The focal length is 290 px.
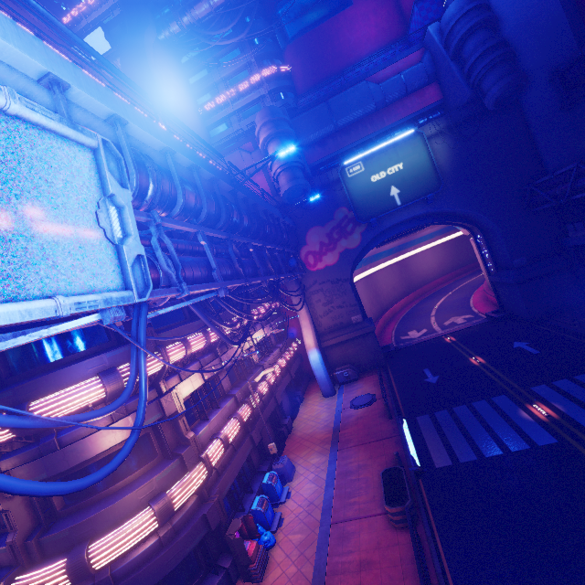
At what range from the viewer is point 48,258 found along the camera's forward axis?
412 cm

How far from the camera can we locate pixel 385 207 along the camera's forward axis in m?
25.9

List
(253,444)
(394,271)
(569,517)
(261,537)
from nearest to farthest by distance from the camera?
(569,517), (261,537), (253,444), (394,271)

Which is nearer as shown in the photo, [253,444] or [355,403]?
[253,444]

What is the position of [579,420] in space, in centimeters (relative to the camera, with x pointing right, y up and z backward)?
(1252, -561, -1278)

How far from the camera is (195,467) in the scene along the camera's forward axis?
11.4 metres

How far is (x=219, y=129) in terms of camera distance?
39.7 meters

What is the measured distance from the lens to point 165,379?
12609 mm

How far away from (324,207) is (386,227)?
19.5 ft

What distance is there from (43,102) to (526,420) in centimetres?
2073

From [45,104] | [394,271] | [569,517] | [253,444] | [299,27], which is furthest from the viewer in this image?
[394,271]

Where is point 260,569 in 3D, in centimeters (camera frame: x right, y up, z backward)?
(-120, -1052, -1112)

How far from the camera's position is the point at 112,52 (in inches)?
1403

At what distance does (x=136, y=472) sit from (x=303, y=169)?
23267 millimetres

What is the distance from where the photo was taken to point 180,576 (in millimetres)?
10656

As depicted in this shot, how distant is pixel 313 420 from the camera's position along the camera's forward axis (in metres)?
21.9

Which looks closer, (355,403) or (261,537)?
(261,537)

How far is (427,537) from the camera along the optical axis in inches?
400

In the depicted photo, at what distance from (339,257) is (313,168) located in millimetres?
10180

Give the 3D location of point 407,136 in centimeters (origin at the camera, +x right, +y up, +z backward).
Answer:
(982, 1334, -2503)

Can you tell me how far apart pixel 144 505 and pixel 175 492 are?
0.96 metres

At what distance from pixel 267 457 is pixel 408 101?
104 feet

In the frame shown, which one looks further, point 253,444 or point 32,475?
point 253,444
